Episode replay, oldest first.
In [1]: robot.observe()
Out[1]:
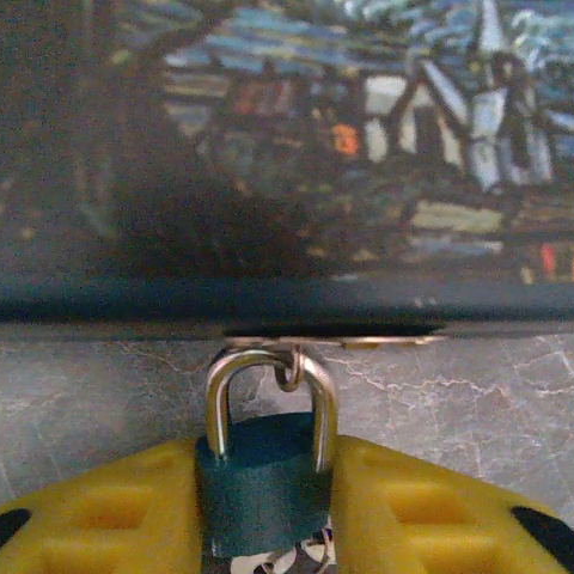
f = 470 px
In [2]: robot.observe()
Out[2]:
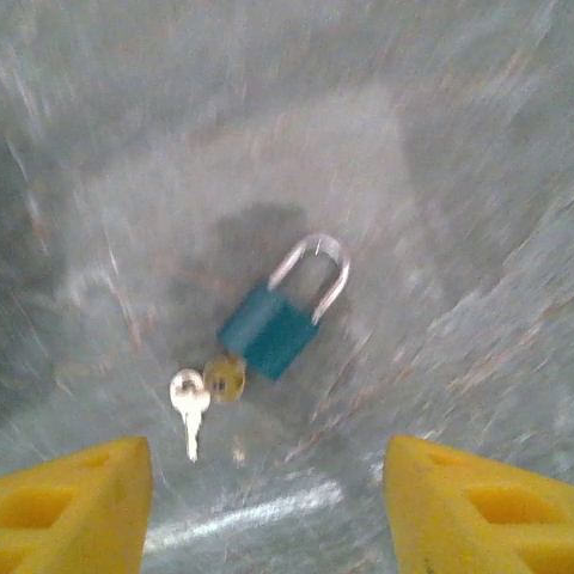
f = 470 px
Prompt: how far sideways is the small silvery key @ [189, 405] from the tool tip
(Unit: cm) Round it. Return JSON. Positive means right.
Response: {"right_cm": -3}

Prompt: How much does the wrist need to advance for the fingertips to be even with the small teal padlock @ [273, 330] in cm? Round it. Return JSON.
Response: {"estimate_cm": 6}

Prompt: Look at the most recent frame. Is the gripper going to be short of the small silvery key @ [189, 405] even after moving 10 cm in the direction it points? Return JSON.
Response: {"estimate": false}

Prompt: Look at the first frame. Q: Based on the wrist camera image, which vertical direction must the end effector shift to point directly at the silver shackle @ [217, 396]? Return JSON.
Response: {"estimate": "up"}

